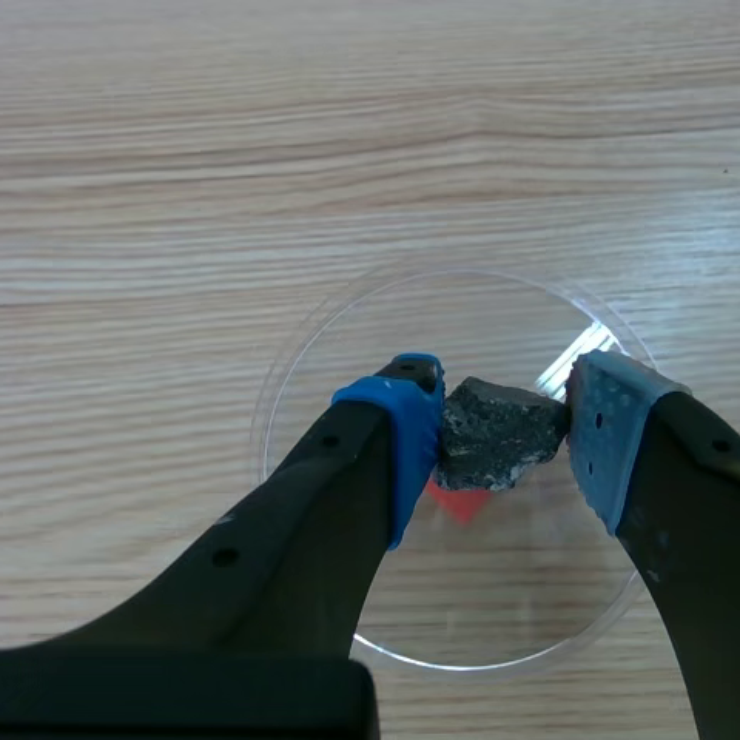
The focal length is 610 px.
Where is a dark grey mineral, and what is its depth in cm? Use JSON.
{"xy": [503, 430], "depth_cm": 14.1}
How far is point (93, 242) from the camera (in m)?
0.162
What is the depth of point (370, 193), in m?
0.164
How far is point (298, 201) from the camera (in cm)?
16.4
